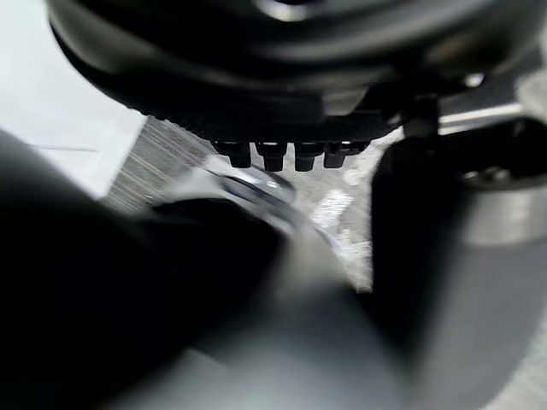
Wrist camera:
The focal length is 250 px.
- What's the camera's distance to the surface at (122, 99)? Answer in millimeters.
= 63
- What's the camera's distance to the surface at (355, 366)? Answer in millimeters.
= 47
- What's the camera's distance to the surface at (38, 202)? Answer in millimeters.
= 118
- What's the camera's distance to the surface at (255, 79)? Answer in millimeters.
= 43
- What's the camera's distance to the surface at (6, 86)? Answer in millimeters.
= 305
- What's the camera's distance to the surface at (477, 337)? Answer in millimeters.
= 42
